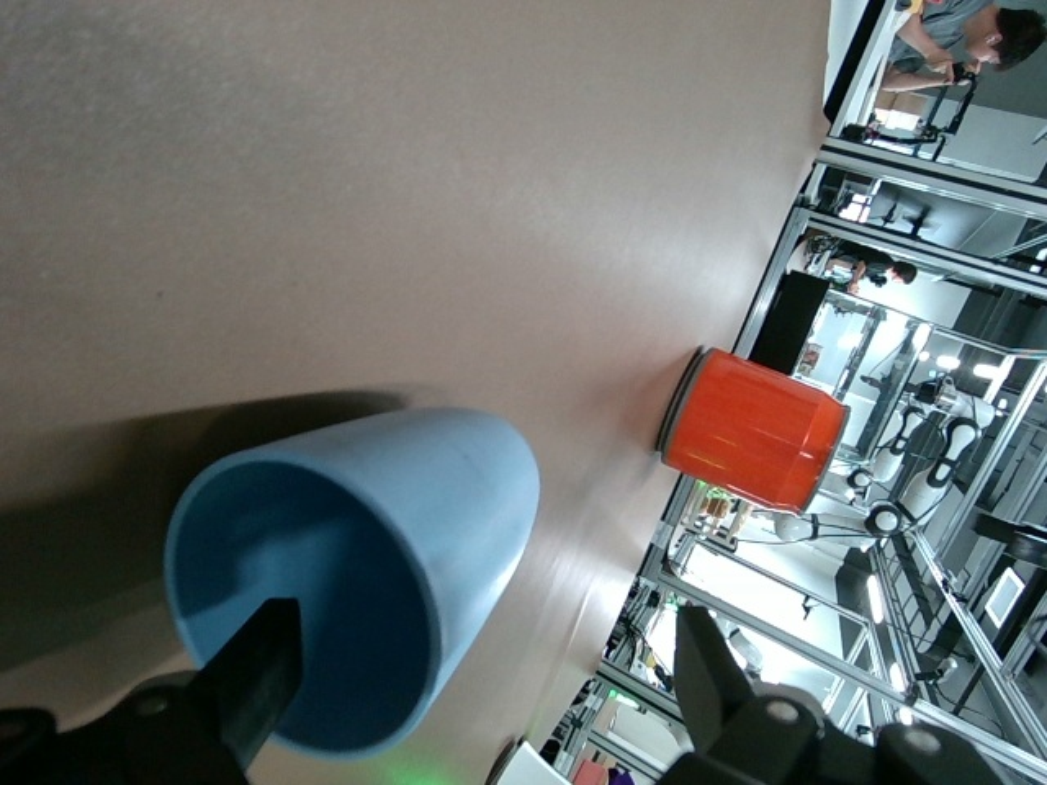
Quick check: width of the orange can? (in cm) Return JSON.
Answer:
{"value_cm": 20.0}
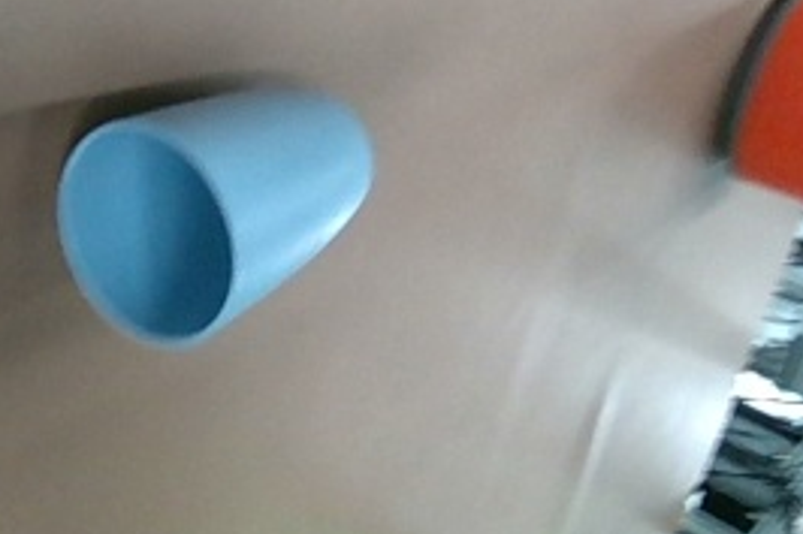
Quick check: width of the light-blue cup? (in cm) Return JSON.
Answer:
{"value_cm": 7.3}
